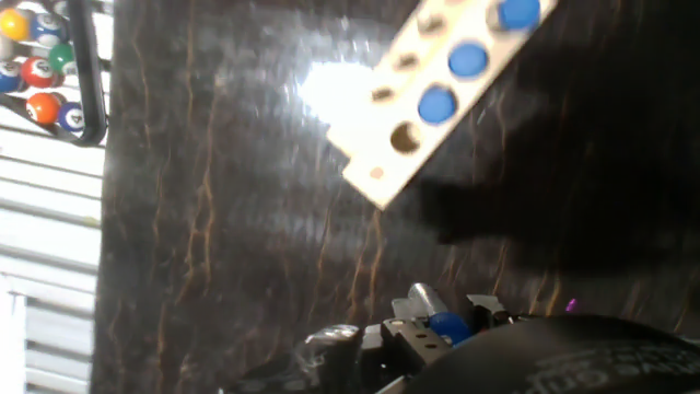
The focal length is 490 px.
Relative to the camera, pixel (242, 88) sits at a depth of 16 inches.
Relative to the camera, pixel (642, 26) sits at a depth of 14 inches.
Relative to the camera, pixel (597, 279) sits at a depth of 16 inches.
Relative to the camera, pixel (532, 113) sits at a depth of 15 inches.
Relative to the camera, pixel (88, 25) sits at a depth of 16 inches.
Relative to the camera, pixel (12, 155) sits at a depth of 17 inches.
